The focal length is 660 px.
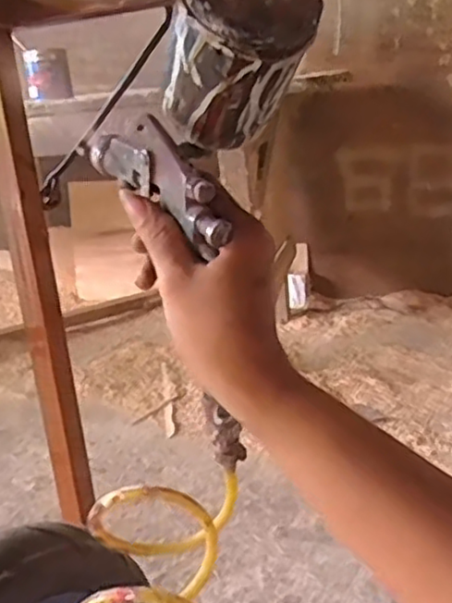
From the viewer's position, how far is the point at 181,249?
0.37 meters

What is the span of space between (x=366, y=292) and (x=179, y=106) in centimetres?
208.0

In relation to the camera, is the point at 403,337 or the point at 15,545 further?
the point at 403,337

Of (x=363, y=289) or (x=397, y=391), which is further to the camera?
(x=363, y=289)

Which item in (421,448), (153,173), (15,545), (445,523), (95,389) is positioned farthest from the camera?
(95,389)

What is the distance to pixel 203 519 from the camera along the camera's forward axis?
1.408 ft

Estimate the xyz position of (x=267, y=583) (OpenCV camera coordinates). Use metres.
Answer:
(0.068, 0.456, 1.103)

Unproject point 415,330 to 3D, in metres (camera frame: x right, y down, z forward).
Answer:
(0.590, 0.090, 2.057)

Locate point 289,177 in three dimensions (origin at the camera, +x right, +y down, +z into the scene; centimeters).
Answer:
(21.0, -41.0, 215.9)

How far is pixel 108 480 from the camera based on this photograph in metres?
1.48

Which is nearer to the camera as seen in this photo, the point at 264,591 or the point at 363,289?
the point at 264,591

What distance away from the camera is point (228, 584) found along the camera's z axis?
1117 mm

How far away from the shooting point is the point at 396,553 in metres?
0.34

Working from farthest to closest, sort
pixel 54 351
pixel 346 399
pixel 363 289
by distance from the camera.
pixel 363 289 > pixel 346 399 > pixel 54 351

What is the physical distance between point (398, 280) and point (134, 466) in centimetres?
129.9

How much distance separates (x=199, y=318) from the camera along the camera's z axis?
359mm

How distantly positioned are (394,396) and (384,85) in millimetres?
1027

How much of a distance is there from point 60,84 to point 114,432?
95.8cm

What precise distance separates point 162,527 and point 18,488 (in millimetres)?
368

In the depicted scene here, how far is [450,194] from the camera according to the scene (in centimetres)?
213.7

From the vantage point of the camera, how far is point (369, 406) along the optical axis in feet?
5.26

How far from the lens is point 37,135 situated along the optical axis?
169.2cm

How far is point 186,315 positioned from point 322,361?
166.3cm
